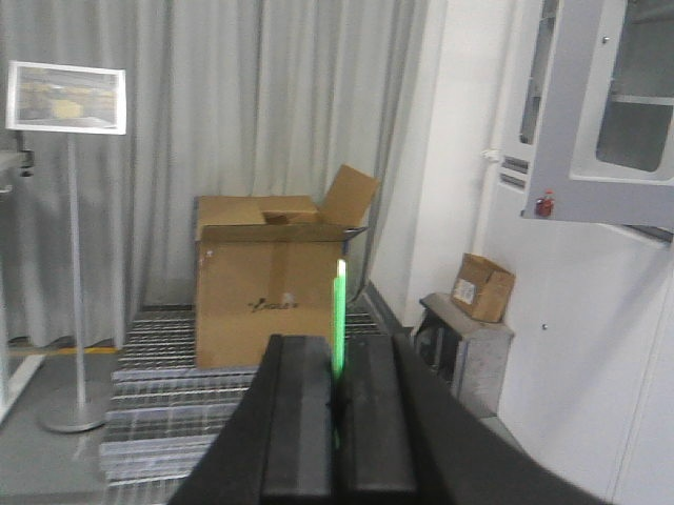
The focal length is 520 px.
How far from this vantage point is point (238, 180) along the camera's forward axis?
1862 mm

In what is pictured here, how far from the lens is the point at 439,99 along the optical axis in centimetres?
179.1

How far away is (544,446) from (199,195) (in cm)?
149.4

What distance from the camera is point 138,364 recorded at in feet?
5.840

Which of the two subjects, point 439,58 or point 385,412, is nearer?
point 385,412

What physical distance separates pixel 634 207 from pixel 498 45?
31.15 inches

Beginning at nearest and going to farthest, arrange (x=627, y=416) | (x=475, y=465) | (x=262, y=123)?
(x=475, y=465)
(x=627, y=416)
(x=262, y=123)

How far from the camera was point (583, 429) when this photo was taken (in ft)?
4.008

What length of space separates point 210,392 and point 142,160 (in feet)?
2.750

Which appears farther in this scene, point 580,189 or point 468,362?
point 468,362

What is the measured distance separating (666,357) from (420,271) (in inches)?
40.36

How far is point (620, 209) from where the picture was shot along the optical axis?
1425 millimetres

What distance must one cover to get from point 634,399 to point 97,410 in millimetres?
1460

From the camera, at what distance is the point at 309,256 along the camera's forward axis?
1.804m

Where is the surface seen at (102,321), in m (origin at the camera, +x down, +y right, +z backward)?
(0.373, -0.974, -2.239)

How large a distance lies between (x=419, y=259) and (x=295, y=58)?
1.008 m

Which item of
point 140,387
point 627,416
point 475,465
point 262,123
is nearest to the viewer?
point 475,465

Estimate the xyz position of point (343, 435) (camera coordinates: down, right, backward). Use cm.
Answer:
(3.1, 0.2, -8.0)

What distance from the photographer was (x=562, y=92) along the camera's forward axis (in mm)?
1435

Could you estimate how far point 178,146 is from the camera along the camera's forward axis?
207.8 cm

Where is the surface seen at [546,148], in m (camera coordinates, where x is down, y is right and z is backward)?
(-0.233, 0.583, -1.430)

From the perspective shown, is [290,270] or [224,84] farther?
[224,84]

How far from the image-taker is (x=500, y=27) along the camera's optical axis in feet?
6.238
